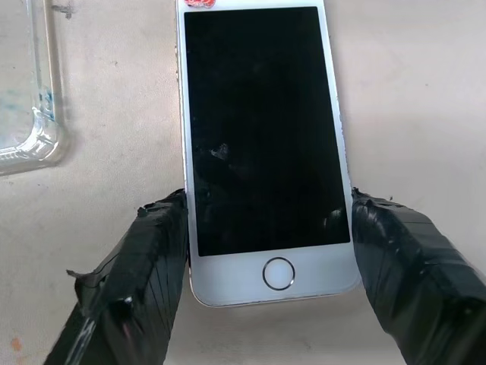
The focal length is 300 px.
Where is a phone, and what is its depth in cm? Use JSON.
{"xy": [261, 129], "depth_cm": 10.2}
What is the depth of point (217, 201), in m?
0.10
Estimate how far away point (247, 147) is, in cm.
10.1
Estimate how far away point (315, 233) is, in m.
0.10
